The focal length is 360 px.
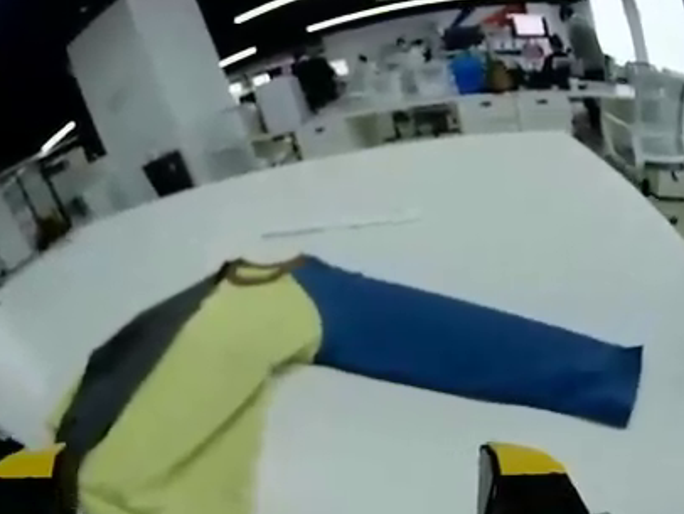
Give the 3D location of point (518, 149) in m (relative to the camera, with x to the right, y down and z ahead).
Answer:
(0.460, -0.281, 0.813)

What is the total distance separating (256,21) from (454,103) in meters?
4.708

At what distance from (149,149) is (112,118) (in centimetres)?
57.4

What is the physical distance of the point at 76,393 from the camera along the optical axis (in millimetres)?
338

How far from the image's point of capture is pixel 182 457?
0.806ft

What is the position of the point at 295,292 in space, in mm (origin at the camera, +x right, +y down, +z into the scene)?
(-60, 46, 458)

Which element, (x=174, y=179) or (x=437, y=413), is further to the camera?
(x=174, y=179)

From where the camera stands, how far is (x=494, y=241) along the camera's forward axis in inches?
17.92

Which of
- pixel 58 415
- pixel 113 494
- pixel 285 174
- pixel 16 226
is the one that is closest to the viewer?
pixel 113 494

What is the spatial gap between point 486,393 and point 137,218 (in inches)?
56.98

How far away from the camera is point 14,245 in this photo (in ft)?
13.473

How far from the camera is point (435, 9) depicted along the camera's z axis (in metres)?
4.985

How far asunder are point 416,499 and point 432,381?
10.5 cm

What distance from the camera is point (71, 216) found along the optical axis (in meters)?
4.815

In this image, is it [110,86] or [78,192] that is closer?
[110,86]

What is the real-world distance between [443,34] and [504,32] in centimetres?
111.3

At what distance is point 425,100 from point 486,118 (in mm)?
443

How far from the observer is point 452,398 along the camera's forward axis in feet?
0.860

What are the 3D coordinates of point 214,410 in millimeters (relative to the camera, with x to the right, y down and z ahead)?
(-113, 140, 290)

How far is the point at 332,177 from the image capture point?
924 millimetres

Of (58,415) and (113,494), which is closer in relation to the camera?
(113,494)

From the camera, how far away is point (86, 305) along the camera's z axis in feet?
2.025

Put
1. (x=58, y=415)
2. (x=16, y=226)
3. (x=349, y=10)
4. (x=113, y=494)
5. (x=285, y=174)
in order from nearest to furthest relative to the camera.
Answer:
1. (x=113, y=494)
2. (x=58, y=415)
3. (x=285, y=174)
4. (x=16, y=226)
5. (x=349, y=10)
